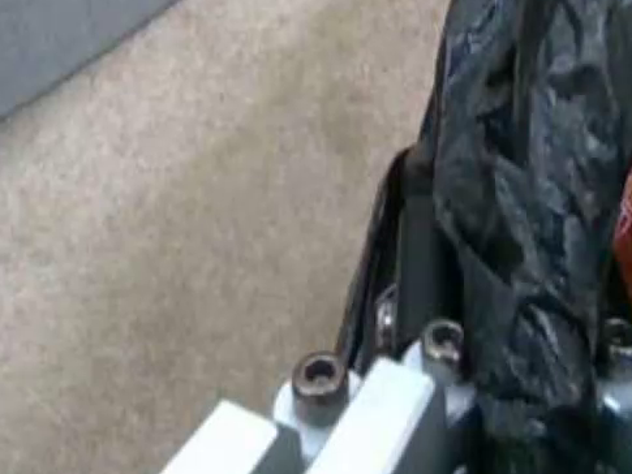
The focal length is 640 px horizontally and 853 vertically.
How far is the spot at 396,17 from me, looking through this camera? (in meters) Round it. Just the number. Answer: 0.57
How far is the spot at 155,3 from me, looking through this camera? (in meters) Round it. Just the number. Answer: 0.55
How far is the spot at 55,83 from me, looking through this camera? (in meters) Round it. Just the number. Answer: 0.53
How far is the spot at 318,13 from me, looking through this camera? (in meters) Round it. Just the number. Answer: 0.57
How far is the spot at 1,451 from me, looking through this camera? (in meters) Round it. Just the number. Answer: 0.43
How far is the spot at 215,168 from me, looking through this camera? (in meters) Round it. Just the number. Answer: 0.51
